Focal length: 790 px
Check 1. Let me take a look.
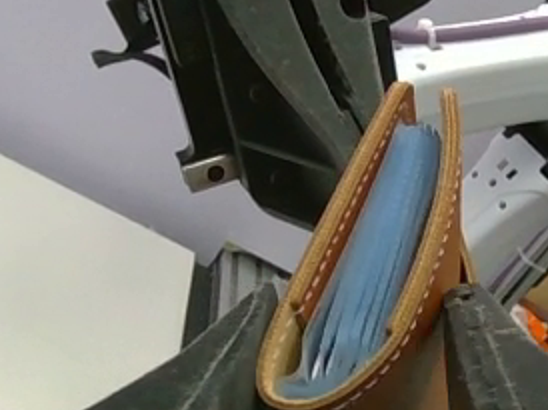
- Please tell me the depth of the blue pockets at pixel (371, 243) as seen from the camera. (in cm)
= 13.6
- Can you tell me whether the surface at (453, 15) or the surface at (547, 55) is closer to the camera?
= surface at (547, 55)
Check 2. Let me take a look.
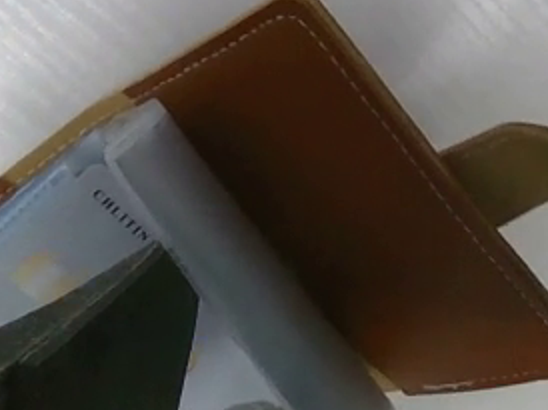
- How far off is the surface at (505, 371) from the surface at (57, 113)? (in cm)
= 11.6
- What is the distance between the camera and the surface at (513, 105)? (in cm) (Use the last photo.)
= 20.7
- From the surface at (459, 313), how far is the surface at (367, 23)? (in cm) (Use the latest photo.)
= 7.7
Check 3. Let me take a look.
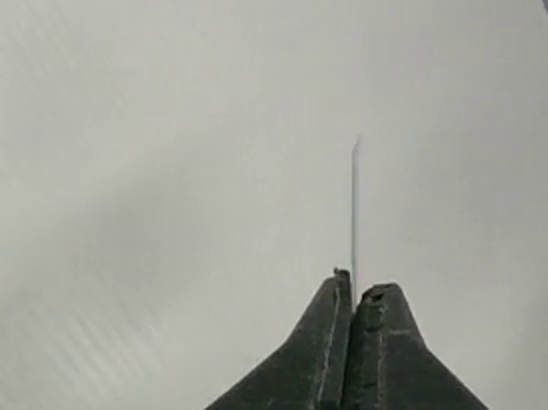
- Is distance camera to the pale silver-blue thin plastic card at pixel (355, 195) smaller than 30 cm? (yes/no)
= No.
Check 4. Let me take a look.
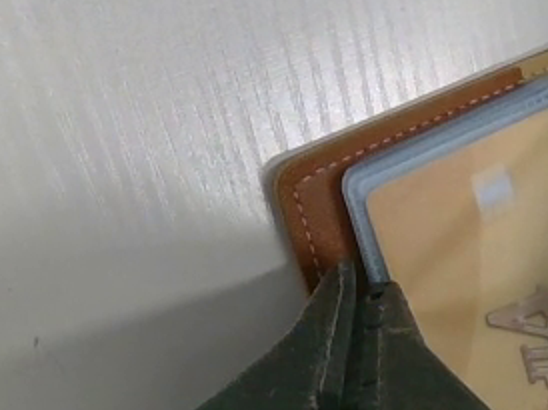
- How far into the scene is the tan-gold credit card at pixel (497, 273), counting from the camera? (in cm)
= 15.5
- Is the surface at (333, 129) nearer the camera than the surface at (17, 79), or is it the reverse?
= surface at (17, 79)
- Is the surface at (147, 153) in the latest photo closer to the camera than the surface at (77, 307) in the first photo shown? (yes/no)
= Yes.
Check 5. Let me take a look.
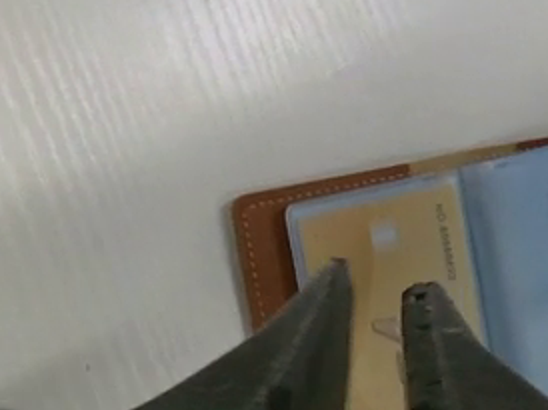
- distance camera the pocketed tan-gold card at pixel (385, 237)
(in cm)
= 23.6
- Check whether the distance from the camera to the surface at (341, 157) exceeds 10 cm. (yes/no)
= Yes.
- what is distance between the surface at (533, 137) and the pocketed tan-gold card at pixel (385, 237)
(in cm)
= 7.1
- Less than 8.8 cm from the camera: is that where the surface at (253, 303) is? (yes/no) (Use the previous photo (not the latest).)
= No.
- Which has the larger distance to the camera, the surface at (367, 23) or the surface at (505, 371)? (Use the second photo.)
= surface at (367, 23)
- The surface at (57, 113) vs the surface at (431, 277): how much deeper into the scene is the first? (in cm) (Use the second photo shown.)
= 2.7
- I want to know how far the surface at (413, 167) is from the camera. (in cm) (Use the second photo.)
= 13.9
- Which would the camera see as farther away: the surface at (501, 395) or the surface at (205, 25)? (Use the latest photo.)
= surface at (205, 25)
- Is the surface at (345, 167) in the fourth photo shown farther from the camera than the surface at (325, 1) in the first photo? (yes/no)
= No.
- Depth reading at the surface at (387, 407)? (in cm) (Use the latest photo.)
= 23.6
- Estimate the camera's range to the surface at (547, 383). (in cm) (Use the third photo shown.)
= 53.9
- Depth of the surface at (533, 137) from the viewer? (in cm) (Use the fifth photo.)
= 26.3
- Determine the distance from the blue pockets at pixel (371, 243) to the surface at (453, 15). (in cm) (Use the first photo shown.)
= 67.4
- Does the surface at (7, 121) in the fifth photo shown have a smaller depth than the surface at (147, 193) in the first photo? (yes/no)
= Yes.
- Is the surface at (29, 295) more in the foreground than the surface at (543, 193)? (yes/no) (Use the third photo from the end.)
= Yes.
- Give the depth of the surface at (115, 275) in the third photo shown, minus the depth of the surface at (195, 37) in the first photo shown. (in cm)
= 8.0
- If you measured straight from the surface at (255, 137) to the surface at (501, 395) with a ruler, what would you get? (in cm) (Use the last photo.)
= 15.7
